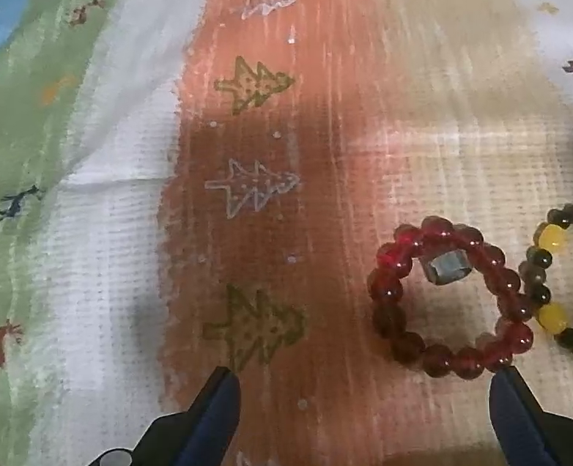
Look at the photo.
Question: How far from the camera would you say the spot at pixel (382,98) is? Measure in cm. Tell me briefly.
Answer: 22.4cm from the camera.

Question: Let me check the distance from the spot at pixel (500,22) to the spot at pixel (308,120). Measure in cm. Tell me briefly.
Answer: Approximately 14.5cm.

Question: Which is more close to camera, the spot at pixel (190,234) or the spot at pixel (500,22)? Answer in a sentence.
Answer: Pretty sure it's the spot at pixel (190,234).

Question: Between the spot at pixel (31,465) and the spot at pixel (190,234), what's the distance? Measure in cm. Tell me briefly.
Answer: About 13.8cm.

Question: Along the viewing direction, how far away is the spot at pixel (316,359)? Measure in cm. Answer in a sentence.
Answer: I'd say 17.5cm.

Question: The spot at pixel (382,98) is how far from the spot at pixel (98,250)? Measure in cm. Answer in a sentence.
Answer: My estimate is 16.1cm.

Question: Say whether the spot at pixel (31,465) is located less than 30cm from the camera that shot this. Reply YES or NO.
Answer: YES.

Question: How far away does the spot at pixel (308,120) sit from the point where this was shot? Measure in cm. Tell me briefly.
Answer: Estimated at 22.3cm.

